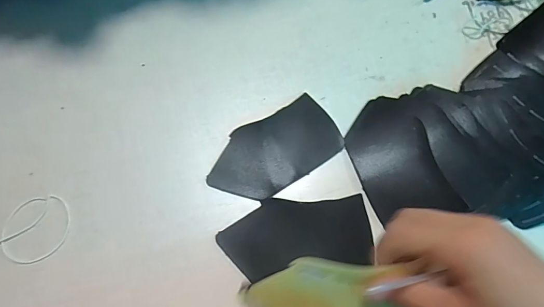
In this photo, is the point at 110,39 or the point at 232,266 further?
the point at 110,39

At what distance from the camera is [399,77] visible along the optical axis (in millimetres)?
362

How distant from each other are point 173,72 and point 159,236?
0.567 ft

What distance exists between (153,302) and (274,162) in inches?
6.15

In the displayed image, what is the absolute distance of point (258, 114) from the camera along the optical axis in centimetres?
34.8

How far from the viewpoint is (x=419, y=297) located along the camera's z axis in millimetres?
217

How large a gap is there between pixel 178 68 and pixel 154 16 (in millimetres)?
79

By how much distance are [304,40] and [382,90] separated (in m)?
0.103

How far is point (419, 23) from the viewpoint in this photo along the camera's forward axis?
39.4 centimetres

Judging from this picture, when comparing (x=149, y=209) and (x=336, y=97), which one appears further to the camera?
(x=336, y=97)

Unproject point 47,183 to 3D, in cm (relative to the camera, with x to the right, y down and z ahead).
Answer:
(-20.5, 2.7, 31.3)

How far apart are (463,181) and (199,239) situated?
0.770 feet

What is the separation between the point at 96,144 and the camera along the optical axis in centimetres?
33.0

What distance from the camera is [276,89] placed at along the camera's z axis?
359 mm

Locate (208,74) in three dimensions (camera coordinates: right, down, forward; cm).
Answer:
(-6.8, -8.5, 36.5)

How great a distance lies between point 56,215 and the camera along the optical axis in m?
0.301

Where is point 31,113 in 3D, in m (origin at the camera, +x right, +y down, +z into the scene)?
(-0.237, -0.039, 0.338)

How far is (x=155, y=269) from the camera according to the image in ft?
0.946

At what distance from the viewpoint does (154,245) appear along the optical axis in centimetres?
29.6

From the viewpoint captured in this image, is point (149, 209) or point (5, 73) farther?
point (5, 73)

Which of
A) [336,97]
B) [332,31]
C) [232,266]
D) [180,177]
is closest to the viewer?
[232,266]

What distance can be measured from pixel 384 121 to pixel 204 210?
192 mm

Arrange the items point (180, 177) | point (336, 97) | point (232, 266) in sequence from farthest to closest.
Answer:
point (336, 97) → point (180, 177) → point (232, 266)
